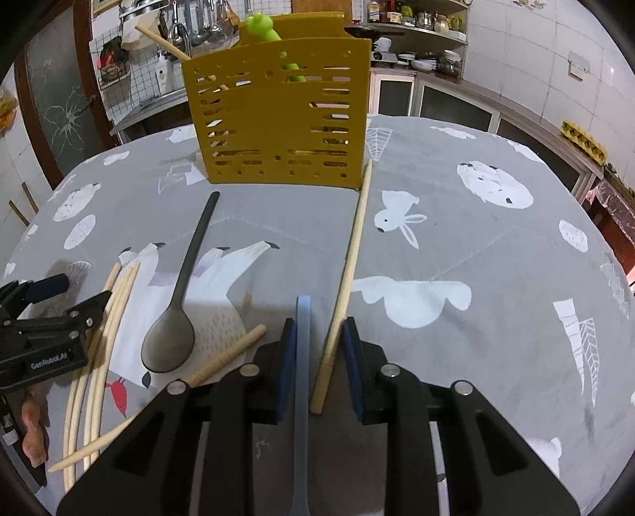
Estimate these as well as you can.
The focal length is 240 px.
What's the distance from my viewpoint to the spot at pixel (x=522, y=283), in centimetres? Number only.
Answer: 13.6
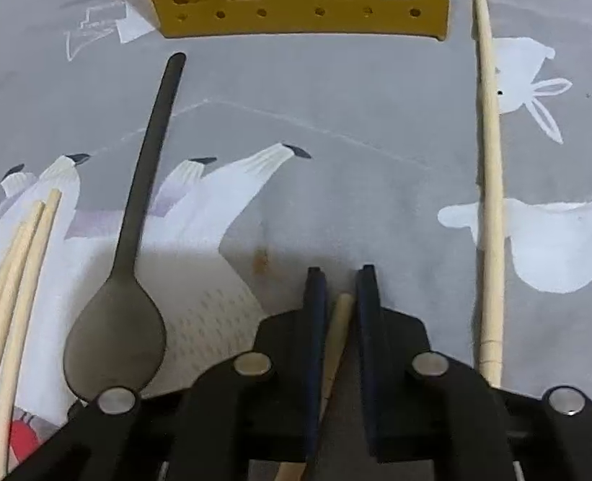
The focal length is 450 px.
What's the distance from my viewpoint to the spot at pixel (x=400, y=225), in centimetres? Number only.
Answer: 13.8
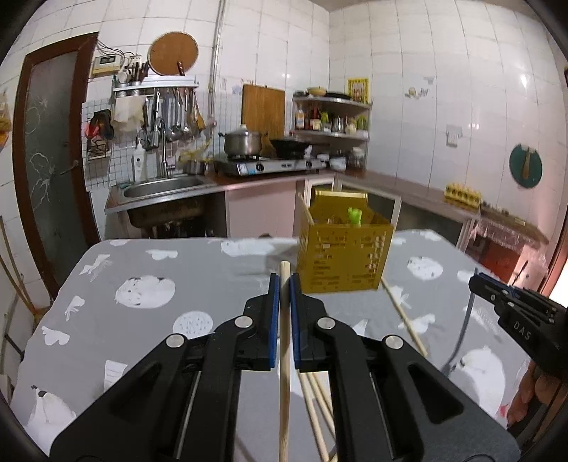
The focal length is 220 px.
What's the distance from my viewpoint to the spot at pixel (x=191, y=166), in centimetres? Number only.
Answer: 135.5
